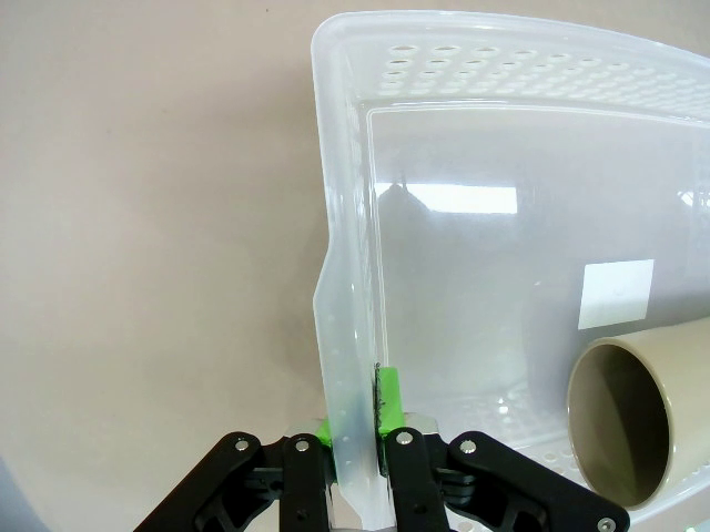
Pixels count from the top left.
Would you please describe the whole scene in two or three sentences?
A translucent plastic basket with small holes near its rim rests on a plain beige surface. A tan cylindrical object with an open end lies on its side in the basket. At the bottom, a black gripper with bright green tips is positioned around the basket's edge.
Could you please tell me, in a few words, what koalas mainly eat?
Mostly eucalyptus leaves
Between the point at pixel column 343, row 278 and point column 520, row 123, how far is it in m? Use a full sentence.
Going straight from point column 520, row 123 to the point at pixel column 343, row 278 covers 0.120m.
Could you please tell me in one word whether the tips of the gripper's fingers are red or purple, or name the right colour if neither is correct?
Green
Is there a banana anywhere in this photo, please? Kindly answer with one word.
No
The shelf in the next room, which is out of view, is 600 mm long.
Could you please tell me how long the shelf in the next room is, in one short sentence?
The shelf is 600 mm long.
